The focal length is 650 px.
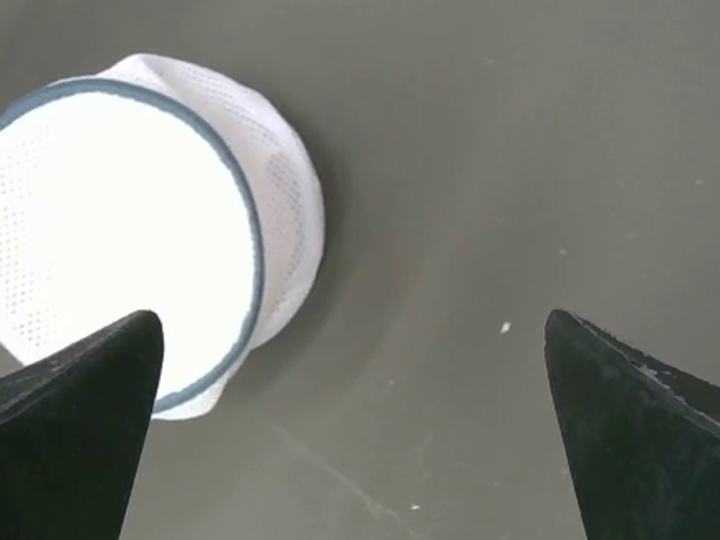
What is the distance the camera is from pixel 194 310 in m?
0.315

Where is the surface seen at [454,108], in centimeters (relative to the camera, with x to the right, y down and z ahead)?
(5.6, -9.7, 38.3)

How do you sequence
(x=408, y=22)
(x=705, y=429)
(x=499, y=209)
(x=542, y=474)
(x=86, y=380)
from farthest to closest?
(x=408, y=22) > (x=499, y=209) > (x=542, y=474) > (x=86, y=380) > (x=705, y=429)

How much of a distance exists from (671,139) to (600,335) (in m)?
0.269

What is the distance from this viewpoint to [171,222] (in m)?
0.313

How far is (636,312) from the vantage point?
1.110 ft

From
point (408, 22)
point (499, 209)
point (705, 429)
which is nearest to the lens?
point (705, 429)

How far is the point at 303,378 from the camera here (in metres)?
0.378

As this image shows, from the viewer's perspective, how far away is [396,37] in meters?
0.400

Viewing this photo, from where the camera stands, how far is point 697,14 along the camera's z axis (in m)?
0.356

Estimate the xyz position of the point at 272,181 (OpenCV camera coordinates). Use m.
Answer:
(-0.045, -0.045, 0.331)

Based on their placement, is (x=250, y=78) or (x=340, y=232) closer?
(x=340, y=232)

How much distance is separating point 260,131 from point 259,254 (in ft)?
0.252

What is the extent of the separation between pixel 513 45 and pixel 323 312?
0.640 feet

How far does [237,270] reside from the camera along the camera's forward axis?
30.9cm

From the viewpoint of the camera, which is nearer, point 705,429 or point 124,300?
point 705,429

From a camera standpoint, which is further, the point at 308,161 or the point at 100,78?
the point at 308,161

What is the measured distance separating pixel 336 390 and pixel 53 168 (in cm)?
18.9

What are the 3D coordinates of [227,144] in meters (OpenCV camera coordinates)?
(-0.063, -0.060, 0.308)

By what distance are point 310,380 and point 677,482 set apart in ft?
0.977

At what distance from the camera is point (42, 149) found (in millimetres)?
313

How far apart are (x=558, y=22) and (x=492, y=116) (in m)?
0.070

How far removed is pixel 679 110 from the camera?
0.350 meters
